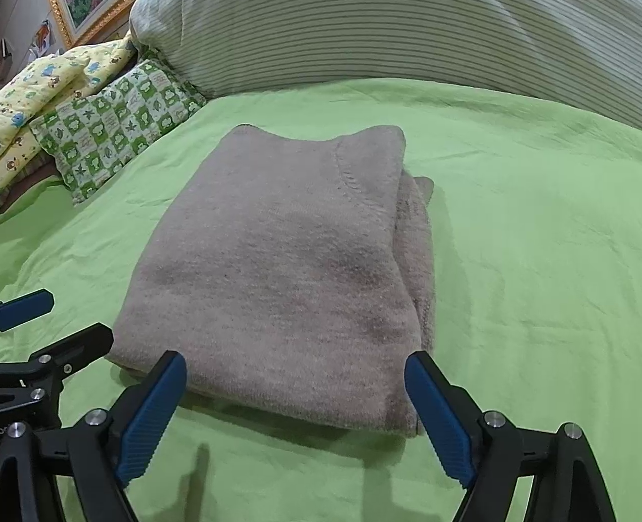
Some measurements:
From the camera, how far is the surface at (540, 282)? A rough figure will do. 19 cm
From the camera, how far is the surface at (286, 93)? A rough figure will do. 47 cm
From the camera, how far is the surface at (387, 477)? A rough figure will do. 14 cm
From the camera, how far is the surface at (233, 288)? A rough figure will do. 18 cm
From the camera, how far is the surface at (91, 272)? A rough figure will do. 31 cm
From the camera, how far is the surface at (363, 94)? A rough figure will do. 41 cm
